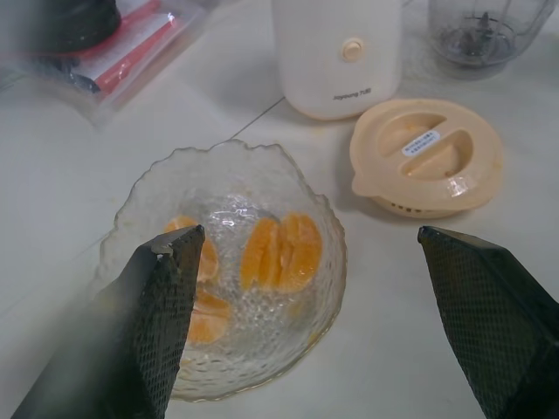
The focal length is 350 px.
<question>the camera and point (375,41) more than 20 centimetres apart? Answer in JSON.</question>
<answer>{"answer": true}</answer>
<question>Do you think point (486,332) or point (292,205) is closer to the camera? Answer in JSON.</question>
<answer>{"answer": "point (486,332)"}</answer>
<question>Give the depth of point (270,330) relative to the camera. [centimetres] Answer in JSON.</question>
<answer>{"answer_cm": 24.7}</answer>
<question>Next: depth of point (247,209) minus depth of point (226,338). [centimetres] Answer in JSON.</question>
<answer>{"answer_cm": 5.1}</answer>
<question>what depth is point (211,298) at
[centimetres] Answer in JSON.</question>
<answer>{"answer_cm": 26.1}</answer>
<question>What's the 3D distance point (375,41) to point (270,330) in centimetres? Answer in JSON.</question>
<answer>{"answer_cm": 26.0}</answer>
